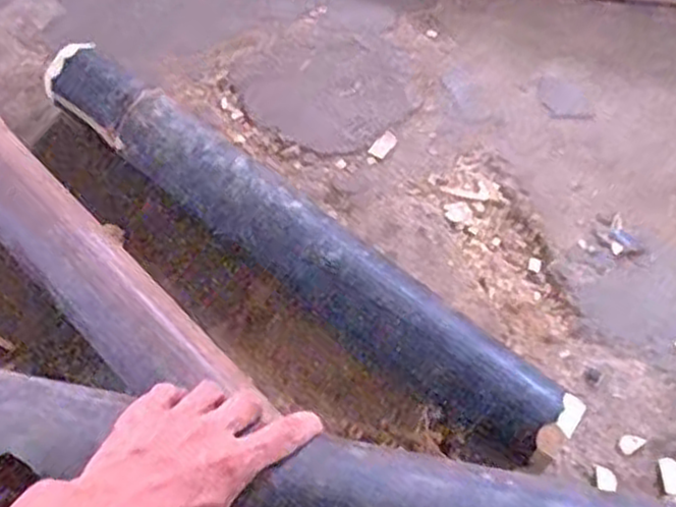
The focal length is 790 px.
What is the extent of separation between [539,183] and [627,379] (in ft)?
0.662

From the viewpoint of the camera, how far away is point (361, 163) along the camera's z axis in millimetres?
755

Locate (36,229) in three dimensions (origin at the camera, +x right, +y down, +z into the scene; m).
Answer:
(-0.244, -0.019, 0.629)

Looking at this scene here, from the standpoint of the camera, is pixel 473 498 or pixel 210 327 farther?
pixel 210 327

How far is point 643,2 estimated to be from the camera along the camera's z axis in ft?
2.822

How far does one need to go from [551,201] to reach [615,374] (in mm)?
175

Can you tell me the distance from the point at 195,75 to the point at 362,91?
0.169 meters

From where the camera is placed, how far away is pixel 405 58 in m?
0.813

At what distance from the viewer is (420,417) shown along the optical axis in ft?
2.044

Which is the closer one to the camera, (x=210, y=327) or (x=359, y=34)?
(x=210, y=327)

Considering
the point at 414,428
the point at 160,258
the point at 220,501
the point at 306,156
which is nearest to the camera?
the point at 220,501

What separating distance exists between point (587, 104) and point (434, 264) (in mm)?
255

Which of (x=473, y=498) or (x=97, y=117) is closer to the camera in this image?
(x=473, y=498)

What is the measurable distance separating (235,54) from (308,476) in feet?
1.626

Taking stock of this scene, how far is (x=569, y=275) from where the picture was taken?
2.369 feet

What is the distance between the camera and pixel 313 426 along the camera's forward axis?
48.3 cm

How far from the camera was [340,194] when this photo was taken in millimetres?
739

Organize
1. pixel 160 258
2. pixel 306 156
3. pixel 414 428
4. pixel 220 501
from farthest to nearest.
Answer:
pixel 306 156, pixel 160 258, pixel 414 428, pixel 220 501

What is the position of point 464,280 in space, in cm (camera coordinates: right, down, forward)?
(11.3, 2.4, 70.6)

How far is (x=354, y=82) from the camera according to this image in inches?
31.50

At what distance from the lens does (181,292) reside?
0.681 metres

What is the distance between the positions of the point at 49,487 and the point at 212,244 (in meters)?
0.302

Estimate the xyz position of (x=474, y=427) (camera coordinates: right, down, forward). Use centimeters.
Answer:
(10.5, 13.3, 60.6)
